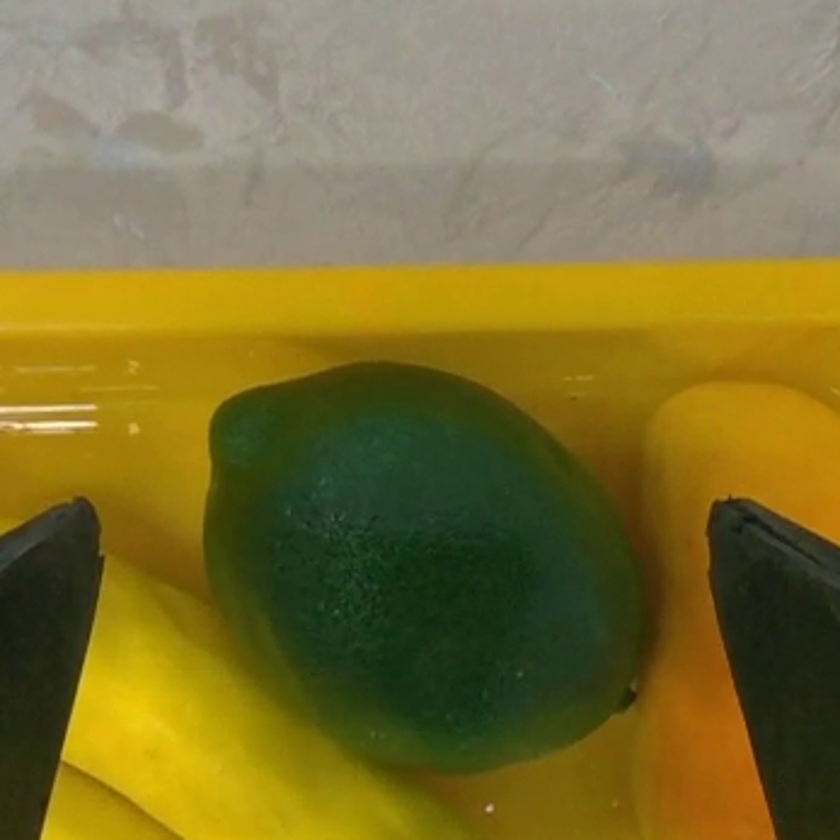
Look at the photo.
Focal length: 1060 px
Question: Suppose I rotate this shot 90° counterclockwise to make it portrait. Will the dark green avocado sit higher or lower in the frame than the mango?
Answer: lower

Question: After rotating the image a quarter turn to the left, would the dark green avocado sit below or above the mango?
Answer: below

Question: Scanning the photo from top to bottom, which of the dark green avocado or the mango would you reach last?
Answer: the mango

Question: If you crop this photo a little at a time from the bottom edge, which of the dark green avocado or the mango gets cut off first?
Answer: the mango

